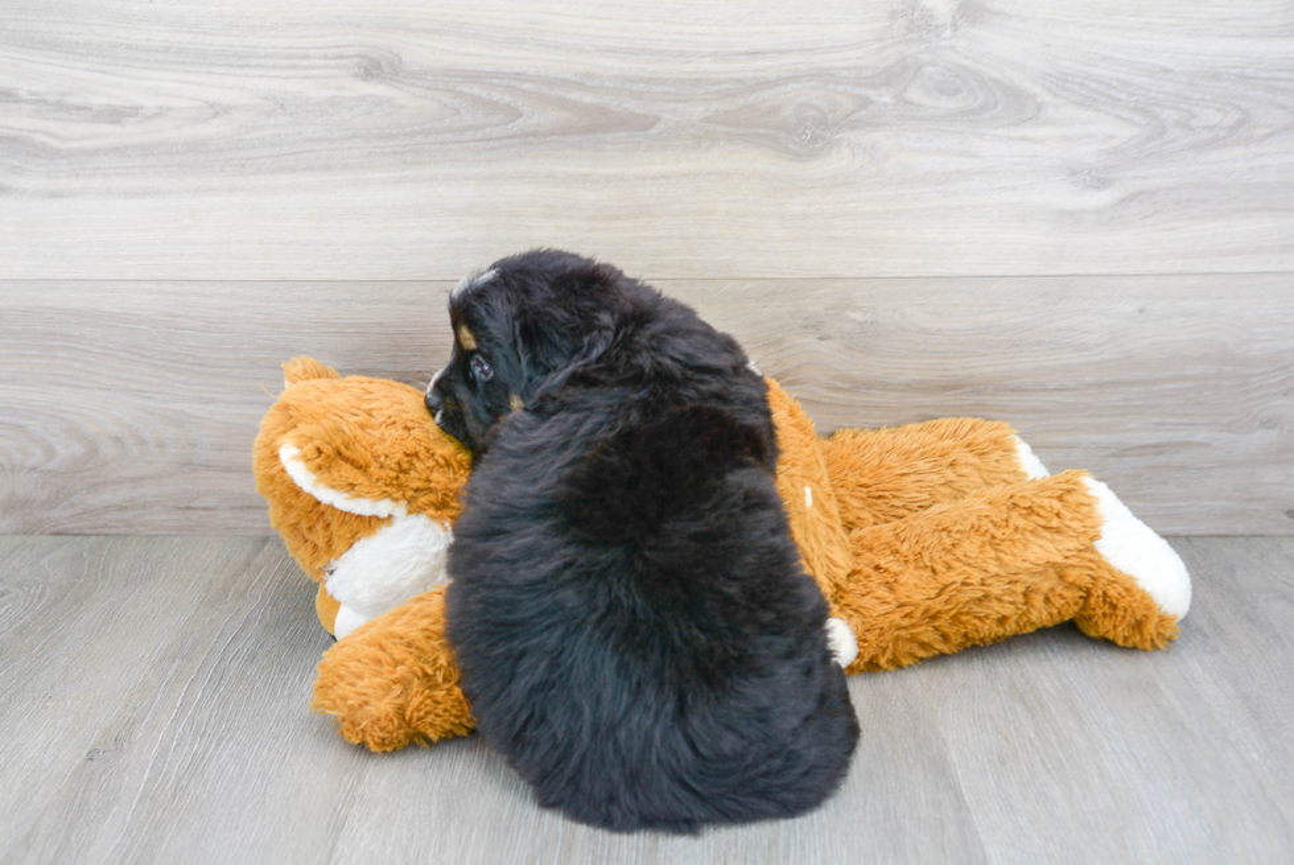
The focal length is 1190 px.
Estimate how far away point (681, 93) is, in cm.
77.5
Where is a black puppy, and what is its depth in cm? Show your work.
Pixel: (629, 556)
Edge pixels: (530, 255), (720, 822)
Apparent span = √((720 - 530)² + (822 - 255)²) = 598 px
True span ≈ 30.3 cm
Distance from the camera = focal length × true span / apparent span = 1190 × 30.3 / 598 = 60.3 cm
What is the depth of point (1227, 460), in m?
0.853
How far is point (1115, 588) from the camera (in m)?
0.714
